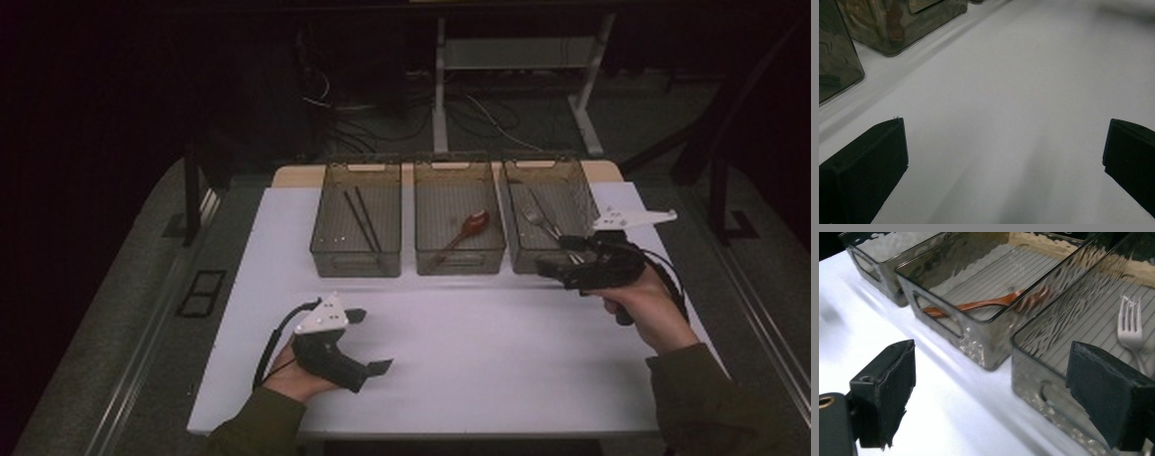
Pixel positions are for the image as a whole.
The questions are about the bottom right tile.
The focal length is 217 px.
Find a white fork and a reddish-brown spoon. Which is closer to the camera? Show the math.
White fork: pixel (1132, 328), depth: about 24.1 cm
Reddish-brown spoon: pixel (983, 304), depth: about 29.6 cm
Compare the depths: 24.1 < 29.6
Closer: white fork
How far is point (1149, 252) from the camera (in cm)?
27.1
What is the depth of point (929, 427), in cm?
20.4
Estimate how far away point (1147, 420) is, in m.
0.064
